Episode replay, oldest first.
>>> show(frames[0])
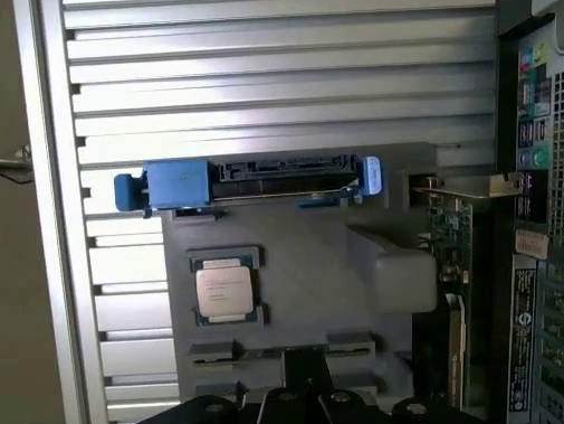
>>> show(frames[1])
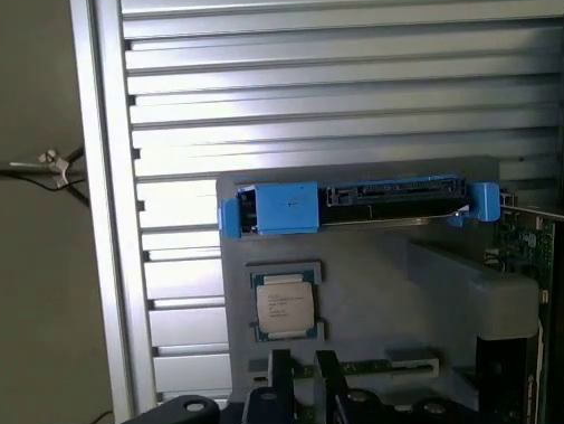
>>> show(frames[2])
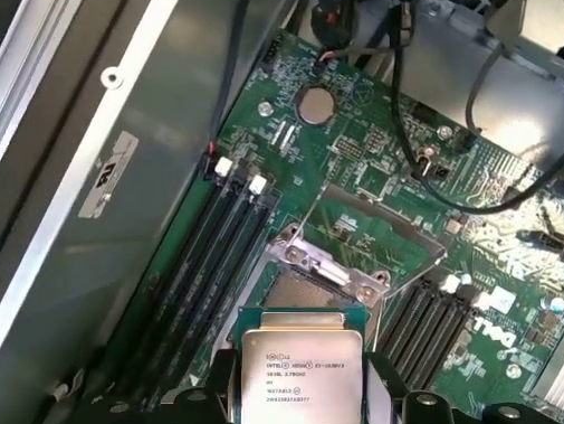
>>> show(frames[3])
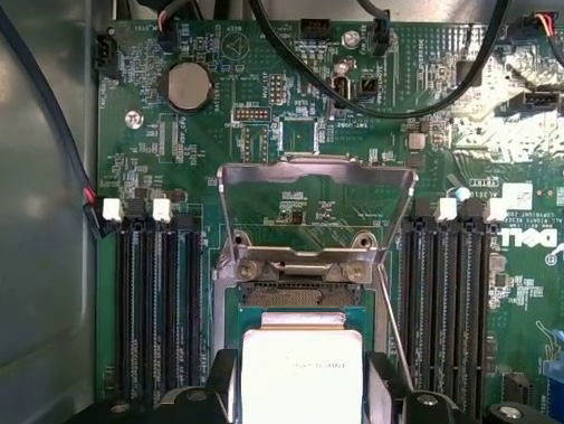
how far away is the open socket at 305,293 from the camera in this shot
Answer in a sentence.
The open socket at 305,293 sits about 18.8 centimeters away.
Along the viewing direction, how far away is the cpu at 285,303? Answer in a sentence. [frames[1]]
The depth is 32.3 centimeters.
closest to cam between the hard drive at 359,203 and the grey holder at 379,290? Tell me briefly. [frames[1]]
The hard drive, it seems.
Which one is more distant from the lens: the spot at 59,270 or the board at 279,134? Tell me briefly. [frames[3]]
the board at 279,134
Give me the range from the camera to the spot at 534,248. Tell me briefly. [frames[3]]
Looks like 19.6 centimeters.
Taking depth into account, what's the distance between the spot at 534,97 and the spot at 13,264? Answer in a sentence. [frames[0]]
The distance is about 124.2 centimeters.
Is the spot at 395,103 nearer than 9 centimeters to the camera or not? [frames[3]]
no
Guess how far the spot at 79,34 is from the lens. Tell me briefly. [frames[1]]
Around 32.2 centimeters.
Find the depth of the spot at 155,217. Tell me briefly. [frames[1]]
33.7 centimeters, roughly.
